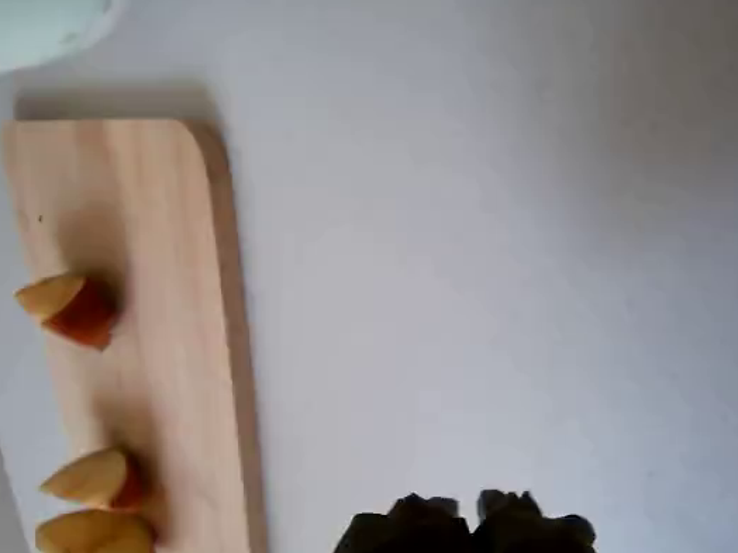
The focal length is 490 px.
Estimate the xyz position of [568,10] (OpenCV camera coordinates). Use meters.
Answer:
(0.038, -0.051, 0.100)

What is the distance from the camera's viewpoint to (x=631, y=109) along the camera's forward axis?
9.8 cm

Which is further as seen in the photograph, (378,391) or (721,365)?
(378,391)

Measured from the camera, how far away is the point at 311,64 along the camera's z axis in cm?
13.4

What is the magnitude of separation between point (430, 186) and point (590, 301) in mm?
46

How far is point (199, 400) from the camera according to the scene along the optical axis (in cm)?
19.2

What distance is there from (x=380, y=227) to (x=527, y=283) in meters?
0.042

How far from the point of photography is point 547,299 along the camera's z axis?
0.377 ft

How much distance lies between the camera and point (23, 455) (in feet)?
1.155

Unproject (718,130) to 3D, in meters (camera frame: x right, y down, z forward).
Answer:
(0.063, -0.026, 0.091)

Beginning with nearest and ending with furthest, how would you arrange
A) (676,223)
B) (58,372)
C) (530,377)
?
1. (676,223)
2. (530,377)
3. (58,372)

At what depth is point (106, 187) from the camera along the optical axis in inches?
7.44

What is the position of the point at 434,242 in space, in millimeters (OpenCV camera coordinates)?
(17, -9, 127)

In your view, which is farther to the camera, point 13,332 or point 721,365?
point 13,332

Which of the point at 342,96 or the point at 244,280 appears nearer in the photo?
the point at 342,96

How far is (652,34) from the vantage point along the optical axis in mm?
93

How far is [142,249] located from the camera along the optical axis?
7.31 inches

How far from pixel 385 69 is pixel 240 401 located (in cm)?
12.5

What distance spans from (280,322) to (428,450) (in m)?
0.064

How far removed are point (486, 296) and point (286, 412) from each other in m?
0.092

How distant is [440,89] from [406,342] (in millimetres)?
66

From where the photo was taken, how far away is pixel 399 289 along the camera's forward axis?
0.447 feet

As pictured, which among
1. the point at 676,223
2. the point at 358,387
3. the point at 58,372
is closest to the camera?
the point at 676,223
